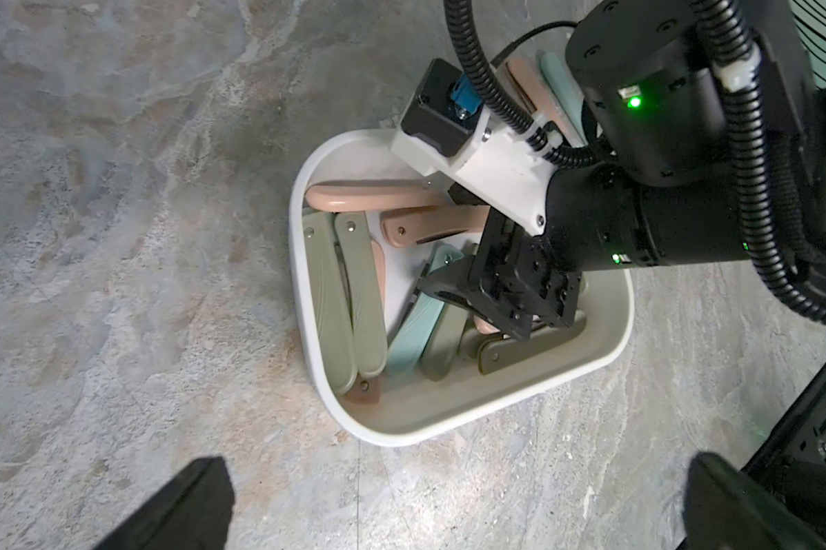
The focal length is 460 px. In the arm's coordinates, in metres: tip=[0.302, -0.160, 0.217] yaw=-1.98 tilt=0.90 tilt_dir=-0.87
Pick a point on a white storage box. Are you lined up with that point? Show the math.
White storage box: at (421, 409)
Spot straight below the gripper: (276, 408)
Error right in the picture: about 0.081 m
Error up in the picture: about -0.002 m
Picture right, in the arm's axes = (cos(yaw), sin(yaw)) = (cos(-1.98), sin(-1.98)) = (-0.398, -0.917)
Picture up, in the arm's axes = (-sin(yaw), cos(yaw)) = (0.917, -0.398)
Move = error right * picture right + error up * picture up = 0.081 * (-0.398, -0.917) + (-0.002) * (0.917, -0.398) = (-0.034, -0.073) m
New position = tip + move = (0.302, -0.160) + (-0.034, -0.073) = (0.268, -0.233) m
Length of the move = sqrt((-0.034)^2 + (-0.073)^2) = 0.081 m
Lined up (within 0.02 m)? 0.081 >= 0.02, so no
